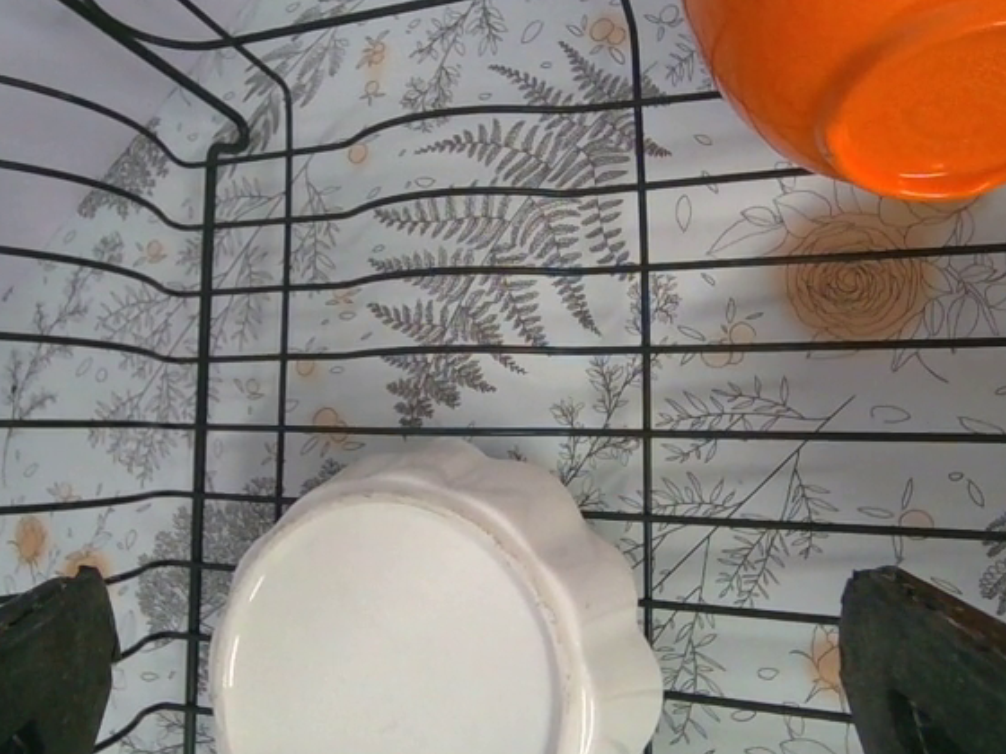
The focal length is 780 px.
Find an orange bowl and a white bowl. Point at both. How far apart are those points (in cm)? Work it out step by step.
Orange bowl: at (938, 43), depth ≈ 14.8 cm
White bowl: at (430, 641), depth ≈ 21.2 cm
Offset in the image plane ≈ 17.2 cm
Depth offset = 21.2 - 14.8 = 6.4 cm
Distance = √(offset in the image plane² + depth offset²) = √(17.2² + 6.4²) = 18.4 cm
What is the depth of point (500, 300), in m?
0.288
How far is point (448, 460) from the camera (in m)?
0.253
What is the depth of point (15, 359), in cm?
37.1
